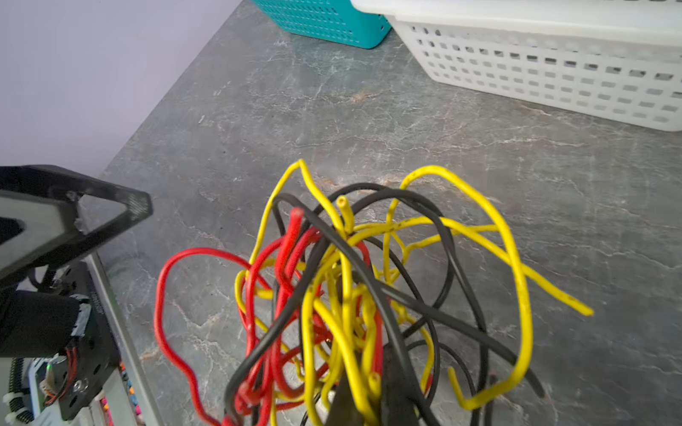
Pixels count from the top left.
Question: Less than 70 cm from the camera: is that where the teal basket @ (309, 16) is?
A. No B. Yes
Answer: B

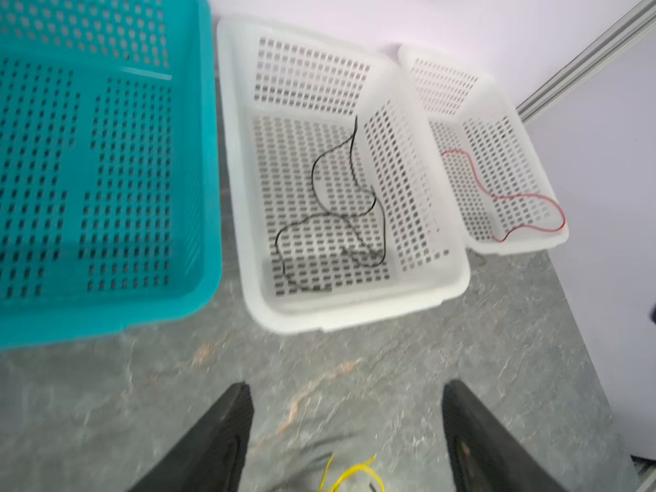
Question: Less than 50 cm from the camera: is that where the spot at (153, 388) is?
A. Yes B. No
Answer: A

